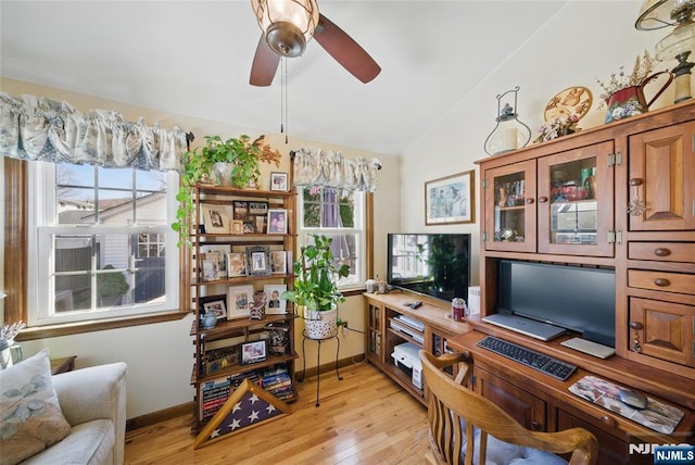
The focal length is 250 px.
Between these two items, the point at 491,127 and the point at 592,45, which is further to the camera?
the point at 491,127

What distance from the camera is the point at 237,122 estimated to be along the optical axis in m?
2.11

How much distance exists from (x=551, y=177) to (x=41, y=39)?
290 centimetres

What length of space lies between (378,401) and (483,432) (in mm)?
1490

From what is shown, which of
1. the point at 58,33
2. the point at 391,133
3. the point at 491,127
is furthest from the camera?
the point at 391,133

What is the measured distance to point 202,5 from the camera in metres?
1.32

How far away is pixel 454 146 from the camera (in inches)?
89.9

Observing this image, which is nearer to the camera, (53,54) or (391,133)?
(53,54)

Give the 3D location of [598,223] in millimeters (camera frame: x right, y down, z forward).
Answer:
(1176, -43, 1150)

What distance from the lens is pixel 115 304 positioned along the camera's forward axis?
182 cm

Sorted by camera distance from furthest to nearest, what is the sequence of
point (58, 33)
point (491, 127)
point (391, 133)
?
1. point (391, 133)
2. point (491, 127)
3. point (58, 33)

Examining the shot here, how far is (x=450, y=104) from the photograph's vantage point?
7.35 feet

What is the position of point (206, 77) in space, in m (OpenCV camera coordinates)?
(-0.98, -1.07, 1.71)

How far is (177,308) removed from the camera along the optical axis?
195 cm

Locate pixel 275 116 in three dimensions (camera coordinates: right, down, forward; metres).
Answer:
(-0.62, -1.00, 2.12)

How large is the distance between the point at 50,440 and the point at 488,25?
3.19 meters

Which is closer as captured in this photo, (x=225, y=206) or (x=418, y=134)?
(x=225, y=206)

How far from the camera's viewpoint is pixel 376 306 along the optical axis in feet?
8.41

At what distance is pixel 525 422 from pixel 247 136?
2496 mm

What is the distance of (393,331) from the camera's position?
2.33m

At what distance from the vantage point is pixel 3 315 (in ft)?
4.96

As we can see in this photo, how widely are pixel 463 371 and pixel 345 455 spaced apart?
98cm

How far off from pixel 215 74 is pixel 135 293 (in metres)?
1.72
